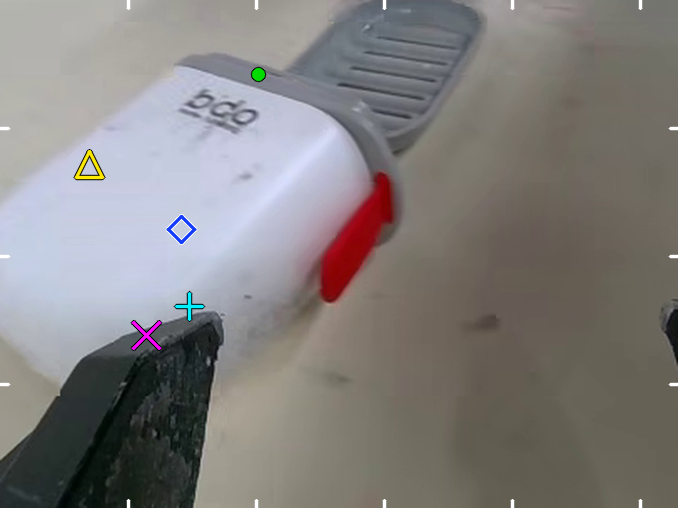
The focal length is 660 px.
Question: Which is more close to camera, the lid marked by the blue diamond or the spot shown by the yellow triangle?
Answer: the lid marked by the blue diamond

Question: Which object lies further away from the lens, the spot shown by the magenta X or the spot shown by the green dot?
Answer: the spot shown by the green dot

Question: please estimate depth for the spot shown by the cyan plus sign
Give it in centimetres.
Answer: around 12.4cm

